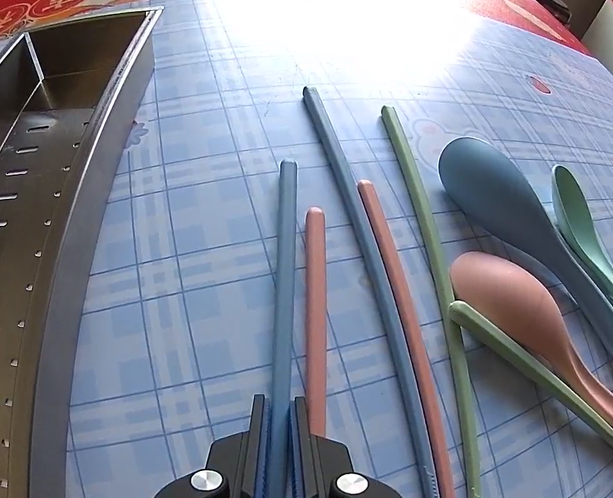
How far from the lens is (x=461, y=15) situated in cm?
34.5

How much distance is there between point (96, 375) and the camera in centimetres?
11.7

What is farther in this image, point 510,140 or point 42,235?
point 510,140

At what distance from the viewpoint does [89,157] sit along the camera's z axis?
0.379ft

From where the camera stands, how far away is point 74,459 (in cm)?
10.0

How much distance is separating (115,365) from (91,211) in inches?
2.29

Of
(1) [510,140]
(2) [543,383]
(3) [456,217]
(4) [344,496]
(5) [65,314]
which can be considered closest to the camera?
(4) [344,496]

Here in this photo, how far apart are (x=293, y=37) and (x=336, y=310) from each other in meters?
0.201

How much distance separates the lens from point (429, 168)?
0.640ft

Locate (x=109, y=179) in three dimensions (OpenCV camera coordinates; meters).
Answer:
(-0.083, -0.033, 0.149)

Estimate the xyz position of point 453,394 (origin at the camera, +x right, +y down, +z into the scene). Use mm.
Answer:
(59, 55, 136)

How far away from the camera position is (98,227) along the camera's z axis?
141 millimetres

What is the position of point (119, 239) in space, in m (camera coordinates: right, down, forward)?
(-0.076, -0.006, 0.145)

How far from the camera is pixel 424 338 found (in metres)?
0.146

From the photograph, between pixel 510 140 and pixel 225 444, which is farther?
pixel 510 140

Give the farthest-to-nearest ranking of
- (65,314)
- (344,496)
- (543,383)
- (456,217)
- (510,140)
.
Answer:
(510,140) → (456,217) → (543,383) → (65,314) → (344,496)

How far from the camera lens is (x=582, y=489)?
4.76 inches

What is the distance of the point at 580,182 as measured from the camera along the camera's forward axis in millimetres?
228

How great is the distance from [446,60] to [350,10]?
9.1cm

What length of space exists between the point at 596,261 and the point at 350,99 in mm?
168

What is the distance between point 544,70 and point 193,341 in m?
0.423

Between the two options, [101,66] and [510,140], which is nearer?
[101,66]

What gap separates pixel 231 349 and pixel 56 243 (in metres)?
0.070
